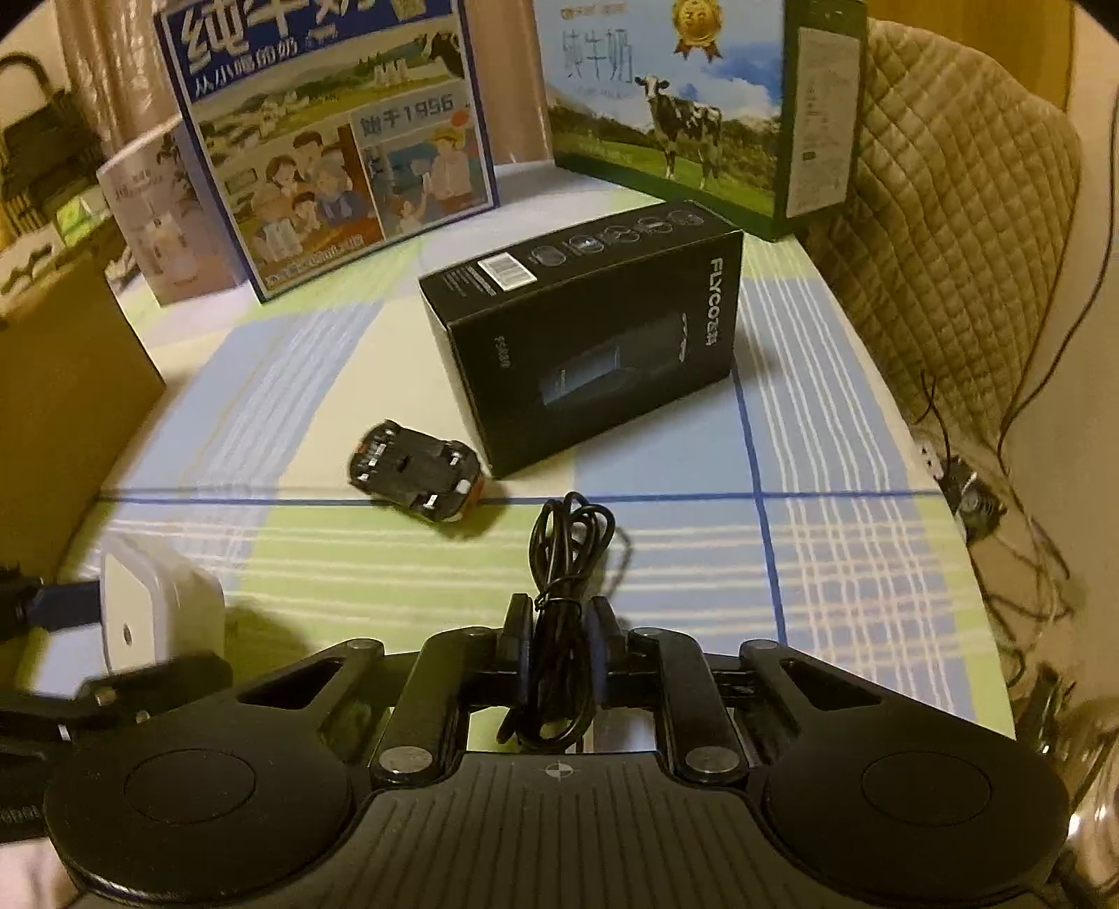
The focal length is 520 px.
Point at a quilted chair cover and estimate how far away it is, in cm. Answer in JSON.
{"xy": [942, 254], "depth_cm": 44.6}
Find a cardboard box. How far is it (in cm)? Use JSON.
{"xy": [732, 105], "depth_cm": 27.7}
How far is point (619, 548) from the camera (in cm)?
19.4
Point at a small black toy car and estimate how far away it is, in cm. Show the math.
Pixel: (433, 477)
Opposite edges: (403, 507), (432, 437)
Span in the image = sqrt((432 - 403)**2 + (507 - 437)**2) = 76 px
Physical span ~ 3.1 cm
Distance from the camera = focal length * physical span / span in the image = 520 * 3.1 / 76 = 21.2 cm
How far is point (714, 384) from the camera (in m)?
0.24
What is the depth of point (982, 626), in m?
0.15
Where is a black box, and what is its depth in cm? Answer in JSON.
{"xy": [568, 333], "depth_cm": 18.4}
